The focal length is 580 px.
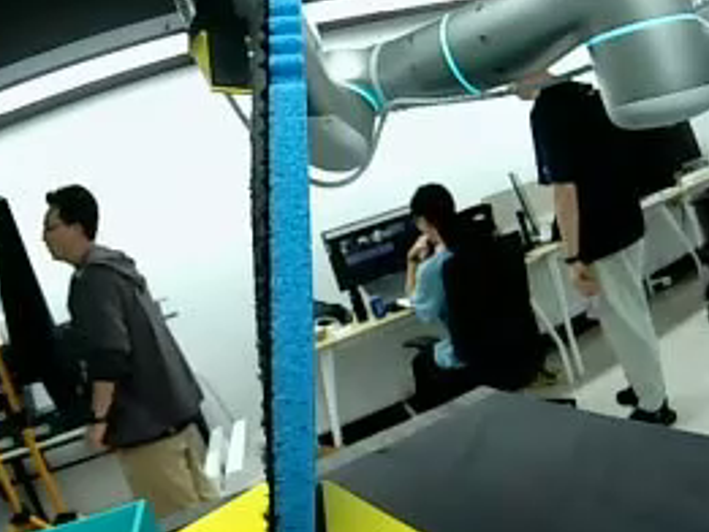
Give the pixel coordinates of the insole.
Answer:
(292,278)

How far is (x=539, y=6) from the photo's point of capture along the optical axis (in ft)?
1.625

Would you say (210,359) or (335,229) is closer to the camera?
(210,359)

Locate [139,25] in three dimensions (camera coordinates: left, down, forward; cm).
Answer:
(114.5, -131.7, 277.3)

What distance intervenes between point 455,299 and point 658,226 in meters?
2.623

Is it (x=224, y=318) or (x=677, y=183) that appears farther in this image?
(x=677, y=183)

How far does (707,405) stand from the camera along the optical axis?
2.049 m

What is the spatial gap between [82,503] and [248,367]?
130.4 cm

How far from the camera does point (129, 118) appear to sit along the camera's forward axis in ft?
10.310

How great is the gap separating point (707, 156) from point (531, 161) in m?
1.826

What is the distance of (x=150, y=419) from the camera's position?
1.660 metres

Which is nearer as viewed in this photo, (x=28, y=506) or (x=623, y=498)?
(x=623, y=498)

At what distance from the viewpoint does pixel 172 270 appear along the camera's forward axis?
10.325ft

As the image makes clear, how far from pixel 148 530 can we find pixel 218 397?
2631mm

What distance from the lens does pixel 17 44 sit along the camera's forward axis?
8.492ft

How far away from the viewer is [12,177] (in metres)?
2.919

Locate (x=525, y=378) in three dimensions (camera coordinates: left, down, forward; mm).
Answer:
(-753, 488, 2402)

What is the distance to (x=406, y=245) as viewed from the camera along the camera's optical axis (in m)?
3.393
